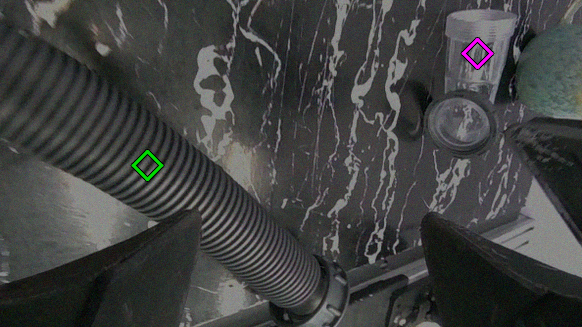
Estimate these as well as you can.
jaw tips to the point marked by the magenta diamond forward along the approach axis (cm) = 21.2
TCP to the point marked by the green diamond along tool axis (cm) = 4.3
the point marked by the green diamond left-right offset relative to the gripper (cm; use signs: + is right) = -8.3
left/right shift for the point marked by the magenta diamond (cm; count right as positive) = 14.3
